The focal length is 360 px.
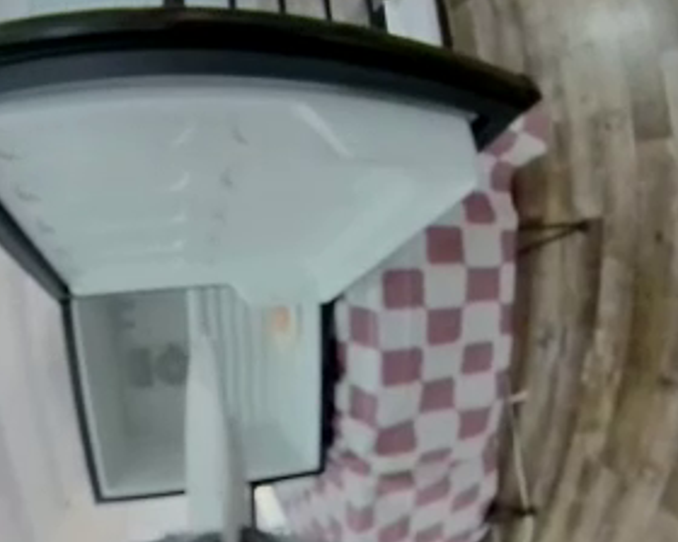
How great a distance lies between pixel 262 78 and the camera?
0.21 meters

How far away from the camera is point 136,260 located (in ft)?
1.30

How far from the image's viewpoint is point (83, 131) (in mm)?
200

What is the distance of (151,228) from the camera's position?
1.137 ft

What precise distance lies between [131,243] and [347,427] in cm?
47.9

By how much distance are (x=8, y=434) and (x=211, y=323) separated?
4710mm

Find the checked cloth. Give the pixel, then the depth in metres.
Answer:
(432, 376), 0.625 metres

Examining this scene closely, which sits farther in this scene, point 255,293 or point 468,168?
point 255,293

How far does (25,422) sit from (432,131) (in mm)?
5148

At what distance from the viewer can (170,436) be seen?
2.215 ft

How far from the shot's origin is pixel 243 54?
187 mm

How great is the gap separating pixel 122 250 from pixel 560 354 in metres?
1.11

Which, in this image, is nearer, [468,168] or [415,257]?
[468,168]

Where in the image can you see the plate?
(216, 434)

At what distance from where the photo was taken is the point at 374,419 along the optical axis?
0.58 meters

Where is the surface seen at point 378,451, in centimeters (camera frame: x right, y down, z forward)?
(7.9, 29.7, 58.0)

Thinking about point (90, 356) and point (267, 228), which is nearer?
point (267, 228)

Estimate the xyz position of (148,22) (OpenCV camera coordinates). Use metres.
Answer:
(-0.086, -0.133, 0.161)

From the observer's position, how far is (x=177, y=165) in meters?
0.27

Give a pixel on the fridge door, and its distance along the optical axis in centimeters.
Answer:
(197, 173), 28.8 centimeters
